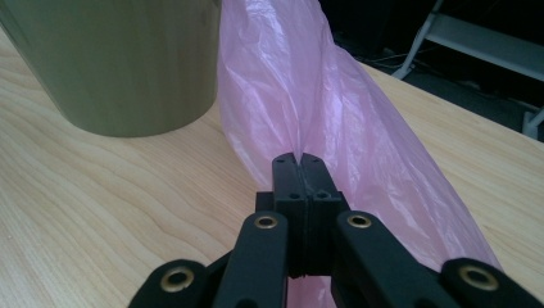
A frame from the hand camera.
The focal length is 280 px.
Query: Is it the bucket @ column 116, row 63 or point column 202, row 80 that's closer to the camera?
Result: the bucket @ column 116, row 63
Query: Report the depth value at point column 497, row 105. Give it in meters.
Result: 1.685 meters
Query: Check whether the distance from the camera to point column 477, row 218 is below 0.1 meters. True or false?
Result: false
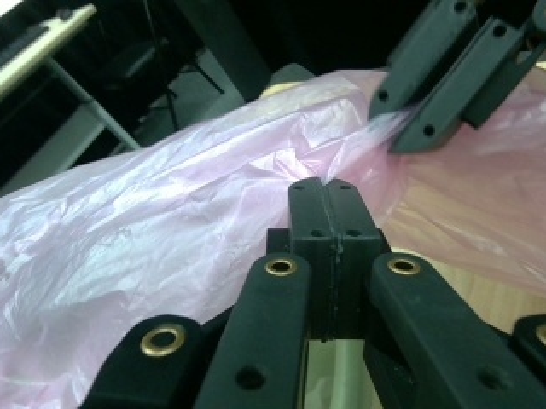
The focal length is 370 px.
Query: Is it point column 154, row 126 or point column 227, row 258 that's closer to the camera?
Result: point column 227, row 258
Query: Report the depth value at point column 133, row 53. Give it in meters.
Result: 1.852 meters
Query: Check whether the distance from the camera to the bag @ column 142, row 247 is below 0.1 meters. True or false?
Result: false
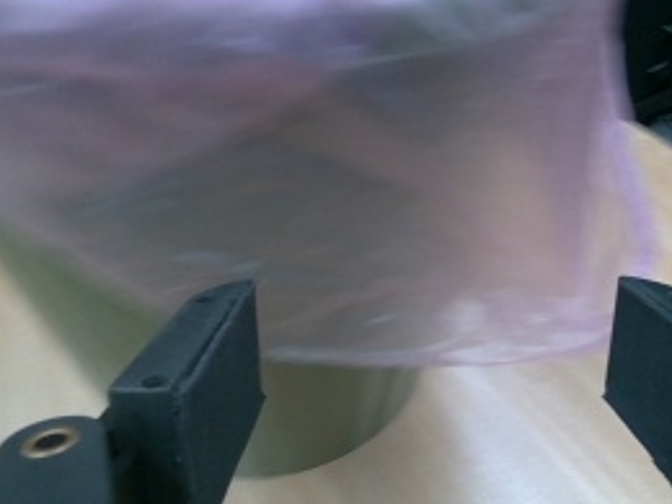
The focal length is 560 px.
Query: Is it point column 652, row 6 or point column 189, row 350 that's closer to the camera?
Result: point column 189, row 350
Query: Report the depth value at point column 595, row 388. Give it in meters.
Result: 0.263 meters
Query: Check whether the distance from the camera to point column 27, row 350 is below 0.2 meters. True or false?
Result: false
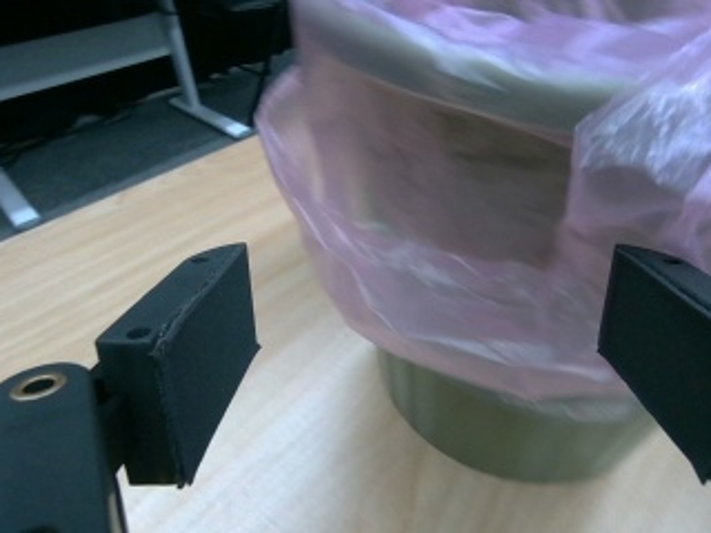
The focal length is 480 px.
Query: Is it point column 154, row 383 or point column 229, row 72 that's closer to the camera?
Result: point column 154, row 383
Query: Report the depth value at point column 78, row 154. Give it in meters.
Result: 1.838 meters
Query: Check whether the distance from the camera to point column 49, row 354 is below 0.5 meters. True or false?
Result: true
